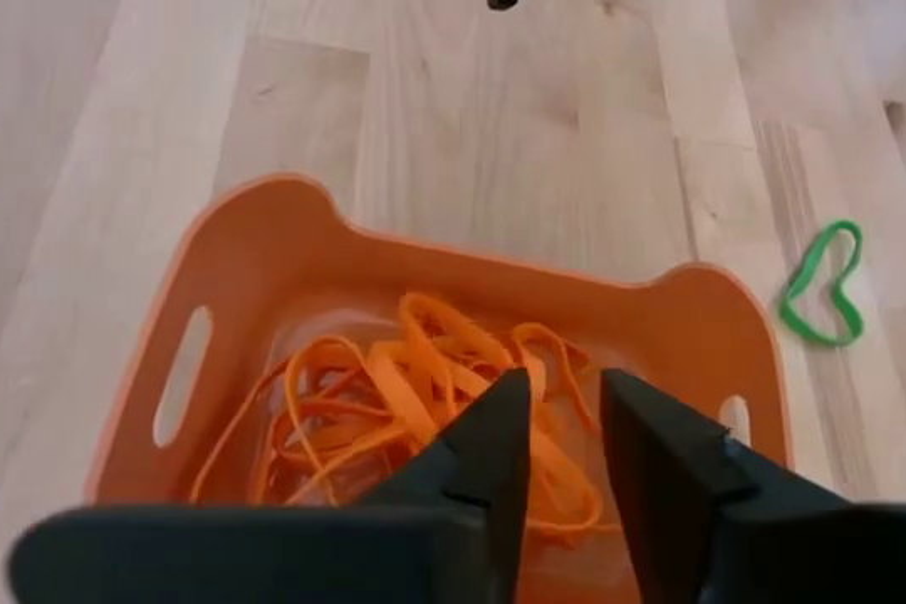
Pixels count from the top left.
Left of the end effector or right of it, where's the orange basket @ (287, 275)? -> Left
What is the remaining forward travel for the fingers to reach the orange basket? -> 5.8 cm
How much up-down offset separates the orange basket from the TCP's approach line in the tool frame? -> 0.9 cm up
